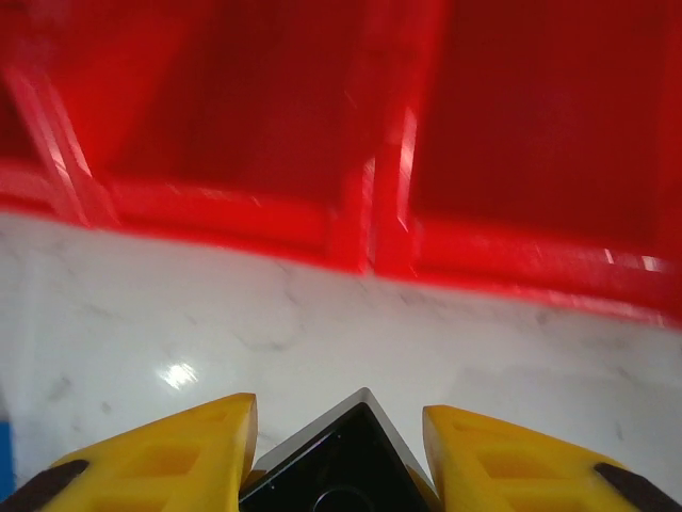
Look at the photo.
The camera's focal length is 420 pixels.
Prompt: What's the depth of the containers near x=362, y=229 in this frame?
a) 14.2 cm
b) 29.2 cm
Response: a

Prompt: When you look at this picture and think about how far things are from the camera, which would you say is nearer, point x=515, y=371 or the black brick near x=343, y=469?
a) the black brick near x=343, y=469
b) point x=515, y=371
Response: a

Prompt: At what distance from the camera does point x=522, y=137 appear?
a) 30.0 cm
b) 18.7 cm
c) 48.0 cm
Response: b

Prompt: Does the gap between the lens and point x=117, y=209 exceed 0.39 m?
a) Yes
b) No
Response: b

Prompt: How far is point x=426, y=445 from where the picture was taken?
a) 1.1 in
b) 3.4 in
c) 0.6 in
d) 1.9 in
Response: b

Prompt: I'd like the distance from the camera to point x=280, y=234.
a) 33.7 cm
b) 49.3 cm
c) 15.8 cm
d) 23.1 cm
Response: c

